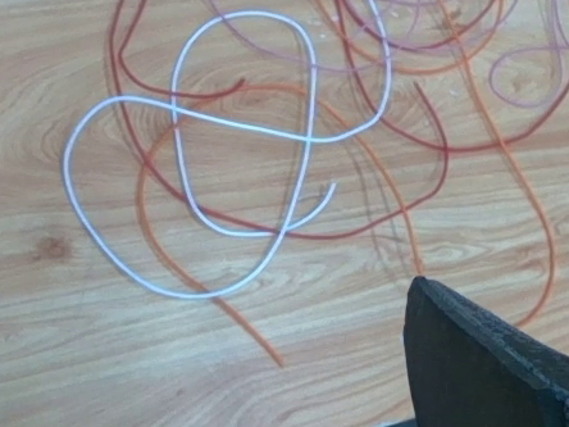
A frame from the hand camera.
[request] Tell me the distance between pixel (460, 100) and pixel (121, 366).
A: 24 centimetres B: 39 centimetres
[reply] A
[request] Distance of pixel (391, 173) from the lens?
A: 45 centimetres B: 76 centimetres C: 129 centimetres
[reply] A
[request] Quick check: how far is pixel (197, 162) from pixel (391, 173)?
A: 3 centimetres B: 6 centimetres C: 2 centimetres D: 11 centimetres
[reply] D
